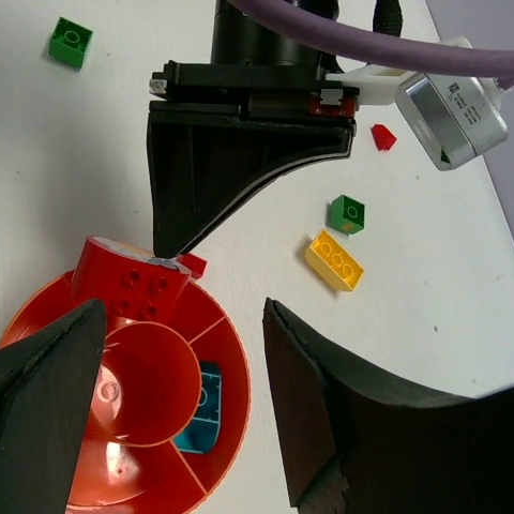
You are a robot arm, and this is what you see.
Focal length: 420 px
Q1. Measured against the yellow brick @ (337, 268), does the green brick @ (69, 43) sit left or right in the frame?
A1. Left.

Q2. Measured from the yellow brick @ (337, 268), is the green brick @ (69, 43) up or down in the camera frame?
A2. Up.

